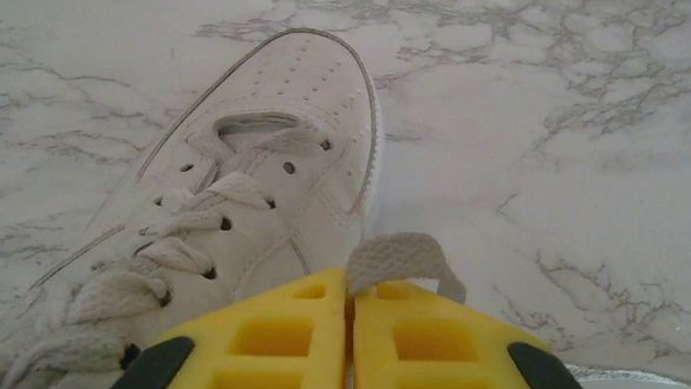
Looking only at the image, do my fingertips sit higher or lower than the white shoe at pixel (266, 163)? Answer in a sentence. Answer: In the image, the fingertips appear lower than the white shoe at pixel (266, 163).
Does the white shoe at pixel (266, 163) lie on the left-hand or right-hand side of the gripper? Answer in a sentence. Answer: I'm going with left.
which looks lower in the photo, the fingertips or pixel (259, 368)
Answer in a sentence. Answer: In the photo, pixel (259, 368) appears lower than the fingertips.
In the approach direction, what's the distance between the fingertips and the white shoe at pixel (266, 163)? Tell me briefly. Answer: Approximately 38 mm.
